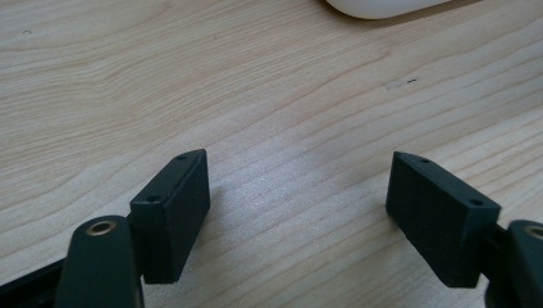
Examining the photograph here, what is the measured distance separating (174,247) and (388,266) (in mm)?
73

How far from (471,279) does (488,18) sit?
0.168 meters

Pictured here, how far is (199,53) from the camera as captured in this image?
0.146 meters

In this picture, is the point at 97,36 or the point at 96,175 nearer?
the point at 96,175

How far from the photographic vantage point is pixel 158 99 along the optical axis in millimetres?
131

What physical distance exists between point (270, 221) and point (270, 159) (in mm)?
26

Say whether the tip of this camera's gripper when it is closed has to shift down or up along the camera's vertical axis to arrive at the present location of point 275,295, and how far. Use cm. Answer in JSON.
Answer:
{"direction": "down", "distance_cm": 4.0}

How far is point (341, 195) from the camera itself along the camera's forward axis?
0.110 meters

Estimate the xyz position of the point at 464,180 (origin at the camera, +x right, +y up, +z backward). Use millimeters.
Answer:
(78, -11, -112)

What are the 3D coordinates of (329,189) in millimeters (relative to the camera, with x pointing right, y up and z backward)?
(23, -14, -111)

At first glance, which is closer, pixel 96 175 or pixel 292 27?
pixel 96 175

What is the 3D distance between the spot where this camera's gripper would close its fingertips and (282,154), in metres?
0.010

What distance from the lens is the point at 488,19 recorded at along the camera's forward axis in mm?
161

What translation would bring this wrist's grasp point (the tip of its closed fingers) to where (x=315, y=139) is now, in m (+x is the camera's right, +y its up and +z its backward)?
(0.010, 0.014, -0.008)

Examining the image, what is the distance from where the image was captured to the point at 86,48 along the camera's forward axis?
0.481 ft

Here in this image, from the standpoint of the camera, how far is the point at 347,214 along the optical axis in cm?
10.6

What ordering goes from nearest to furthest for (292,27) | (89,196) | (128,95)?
(89,196) → (128,95) → (292,27)

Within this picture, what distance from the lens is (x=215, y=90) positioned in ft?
0.440

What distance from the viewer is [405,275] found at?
3.78 inches

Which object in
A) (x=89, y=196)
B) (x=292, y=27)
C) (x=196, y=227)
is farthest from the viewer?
(x=292, y=27)

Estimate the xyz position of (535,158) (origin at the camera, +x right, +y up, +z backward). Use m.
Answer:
(0.113, -0.002, -0.118)

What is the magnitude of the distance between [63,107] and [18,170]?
33 mm

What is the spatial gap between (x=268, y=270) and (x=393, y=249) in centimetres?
4.6

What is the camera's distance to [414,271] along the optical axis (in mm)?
97

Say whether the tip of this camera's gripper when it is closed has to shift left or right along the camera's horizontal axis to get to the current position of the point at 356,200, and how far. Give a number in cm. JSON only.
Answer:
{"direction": "right", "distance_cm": 2.4}

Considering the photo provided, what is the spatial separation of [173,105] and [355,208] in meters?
0.092

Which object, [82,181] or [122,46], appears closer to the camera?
[82,181]
